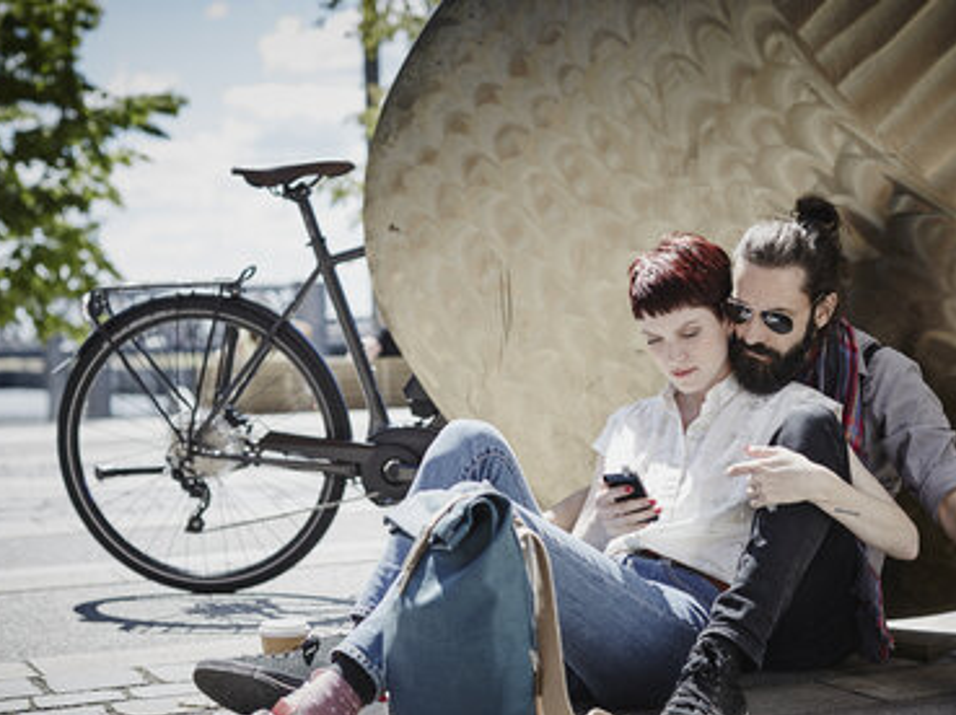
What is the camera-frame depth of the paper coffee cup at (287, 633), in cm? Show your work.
Edges: (257, 632), (311, 632)
Actual span across the line of sight: about 11.8 cm
Apparent span = 311 - 257 = 54 px
Focal length: about 1460 px
Depth = focal length * actual span / apparent span = 1460 * 11.8 / 54 = 319.0 cm
